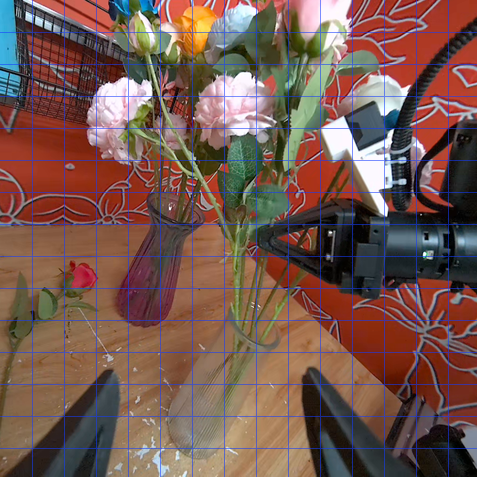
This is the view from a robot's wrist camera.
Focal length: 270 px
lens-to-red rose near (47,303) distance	42.2 cm.
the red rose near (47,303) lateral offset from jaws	25.1 cm left.
